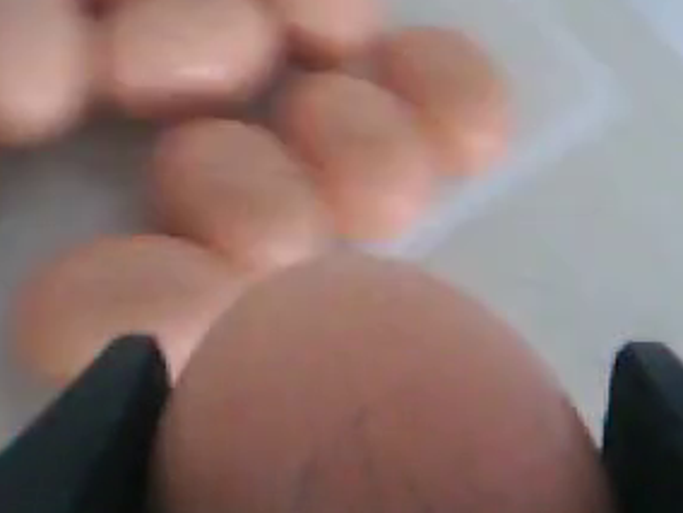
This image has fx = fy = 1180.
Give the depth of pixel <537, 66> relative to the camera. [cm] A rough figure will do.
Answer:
47 cm
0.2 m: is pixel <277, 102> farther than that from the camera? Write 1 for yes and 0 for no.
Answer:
1
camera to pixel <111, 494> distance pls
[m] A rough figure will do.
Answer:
0.10 m
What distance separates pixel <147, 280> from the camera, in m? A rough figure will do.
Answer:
0.30 m
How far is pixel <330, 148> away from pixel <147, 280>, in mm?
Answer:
71 mm
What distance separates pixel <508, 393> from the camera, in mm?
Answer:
100 mm
